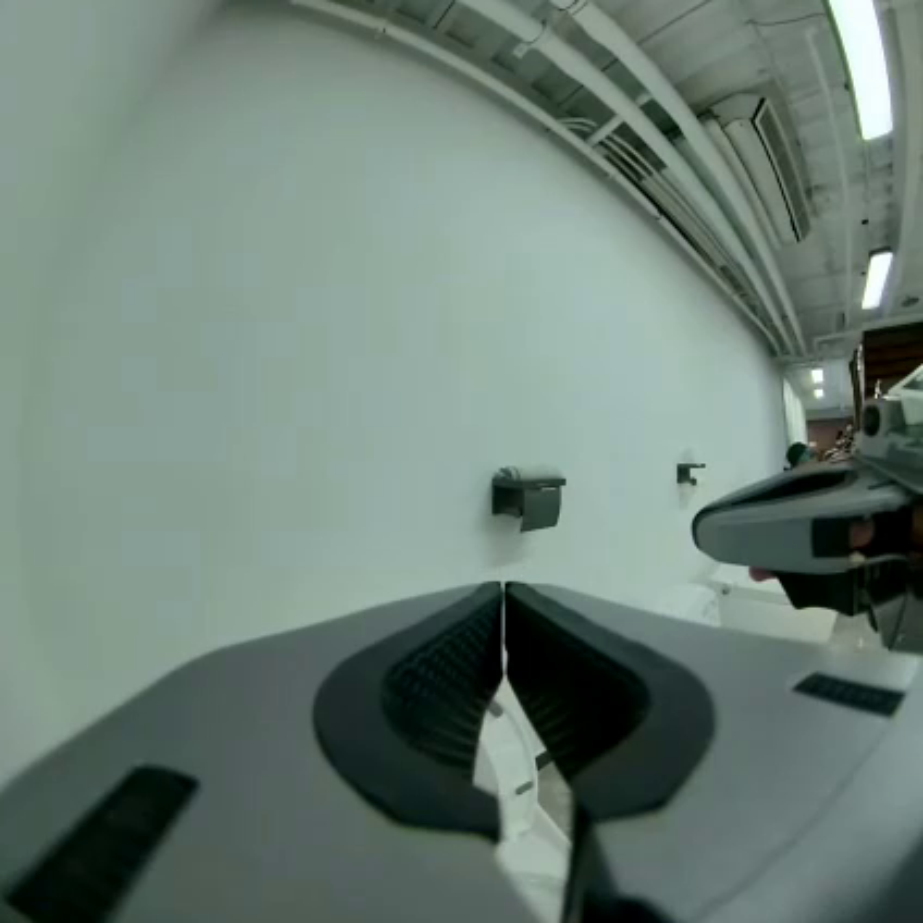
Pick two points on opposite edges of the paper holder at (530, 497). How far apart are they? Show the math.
Real span ≈ 18.6 cm
Opposite edges: (490, 494), (561, 507)
Span in pixels = √((561 - 490)² + (507 - 494)²) = 72 px
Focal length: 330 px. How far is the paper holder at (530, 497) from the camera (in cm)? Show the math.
Distance from the camera = focal length · real span / span in pixels = 330 · 18.6 / 72 = 85.3 cm
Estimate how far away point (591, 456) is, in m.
1.083
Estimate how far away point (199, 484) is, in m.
0.473
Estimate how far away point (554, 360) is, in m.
1.012
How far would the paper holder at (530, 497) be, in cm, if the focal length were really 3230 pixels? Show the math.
Distance from the camera = focal length · real span / span in pixels = 3230 · 18.6 / 72 = 834.4 cm
